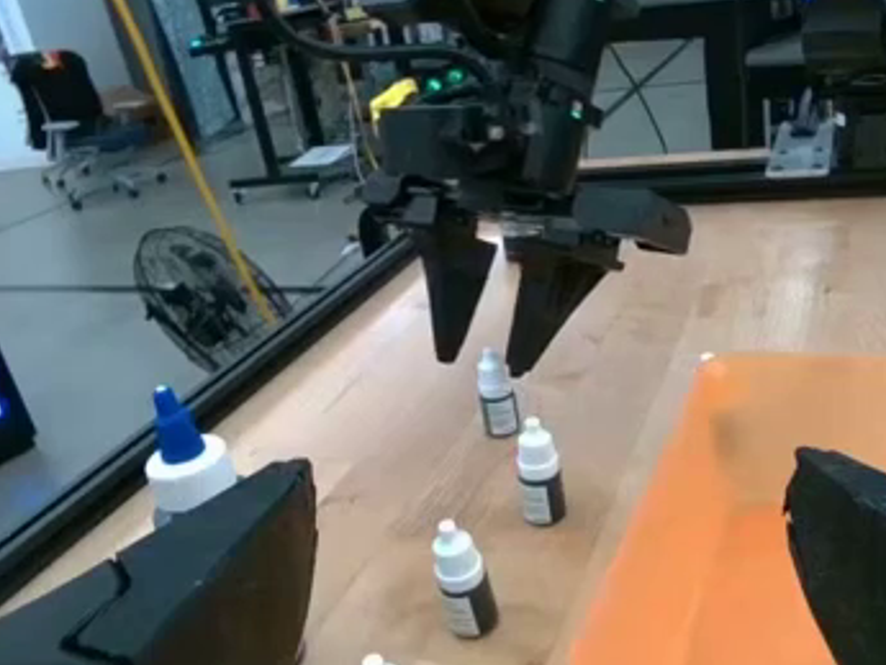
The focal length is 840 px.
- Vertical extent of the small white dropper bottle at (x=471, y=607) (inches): 1.7
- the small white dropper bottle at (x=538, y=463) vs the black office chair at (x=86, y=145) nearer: small white dropper bottle
